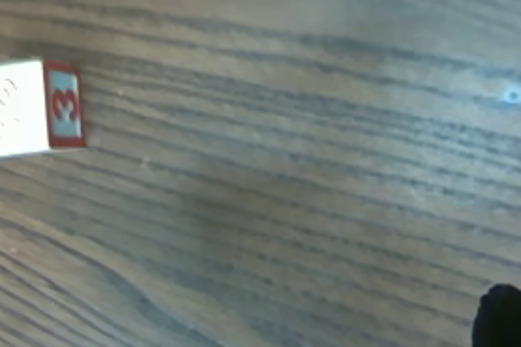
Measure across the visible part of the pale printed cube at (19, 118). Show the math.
Actual size ≈ 3.0 cm
Opposite edges: (14, 62), (23, 155)
Apparent size = √((23 - 14)² + (155 - 62)²) = 93 px
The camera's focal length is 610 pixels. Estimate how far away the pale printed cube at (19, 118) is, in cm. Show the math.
Depth = focal length · actual size / apparent size = 610 · 3.0 / 93 = 19.7 cm
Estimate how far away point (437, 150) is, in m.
0.200
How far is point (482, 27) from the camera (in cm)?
20.1
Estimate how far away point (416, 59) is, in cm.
20.4
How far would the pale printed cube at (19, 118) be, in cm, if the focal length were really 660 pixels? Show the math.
Depth = focal length · actual size / apparent size = 660 · 3.0 / 93 = 21.3 cm
